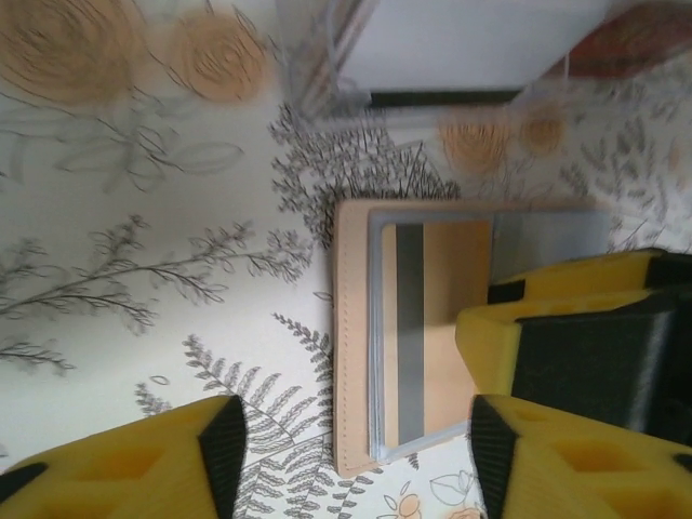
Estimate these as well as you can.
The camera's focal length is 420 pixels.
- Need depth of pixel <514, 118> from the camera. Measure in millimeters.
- The camera is 188 mm from pixel <514, 118>.
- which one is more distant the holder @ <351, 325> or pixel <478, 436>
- The holder @ <351, 325> is farther.
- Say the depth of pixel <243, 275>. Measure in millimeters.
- It's 139 mm away.
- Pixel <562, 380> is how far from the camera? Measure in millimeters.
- About 117 mm.
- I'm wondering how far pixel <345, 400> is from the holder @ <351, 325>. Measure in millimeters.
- Somewhere around 28 mm.
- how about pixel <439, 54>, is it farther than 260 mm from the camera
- no
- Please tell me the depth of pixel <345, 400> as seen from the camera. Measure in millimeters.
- That's 154 mm.
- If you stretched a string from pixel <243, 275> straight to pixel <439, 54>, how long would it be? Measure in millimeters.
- 91 mm or so.
